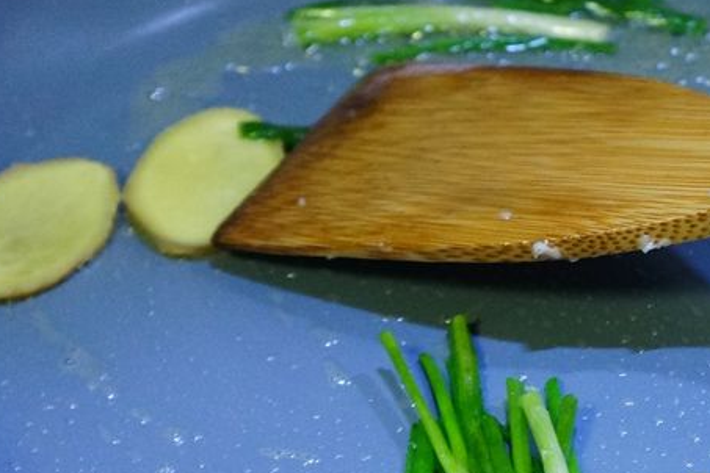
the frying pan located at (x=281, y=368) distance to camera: 511 mm
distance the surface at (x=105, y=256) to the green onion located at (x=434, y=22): 98 mm
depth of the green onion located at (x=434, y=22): 585 mm
